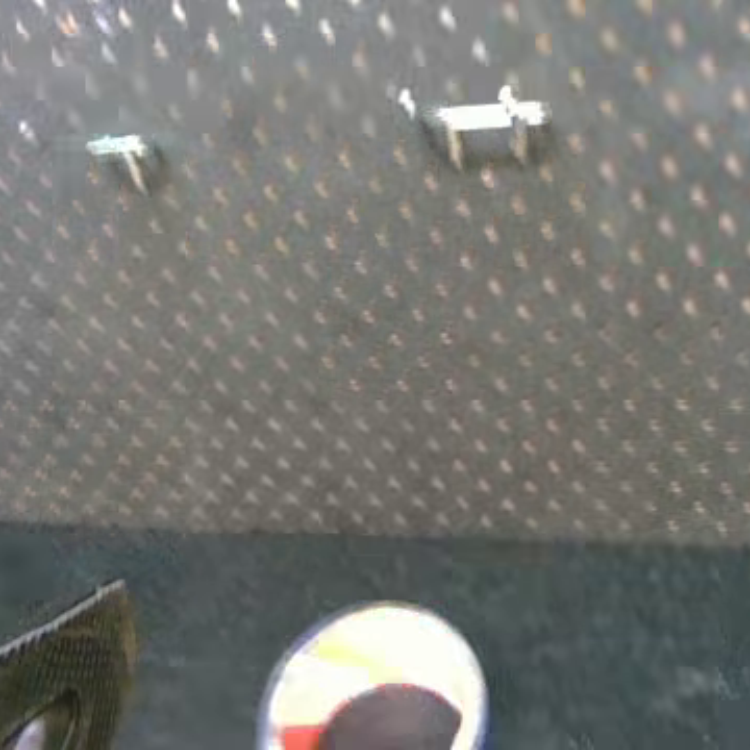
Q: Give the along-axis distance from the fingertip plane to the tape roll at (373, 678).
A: 5.5 inches.
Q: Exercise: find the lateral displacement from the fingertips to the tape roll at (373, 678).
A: 1.5 inches left.
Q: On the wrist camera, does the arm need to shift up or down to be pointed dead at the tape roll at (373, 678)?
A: Down.
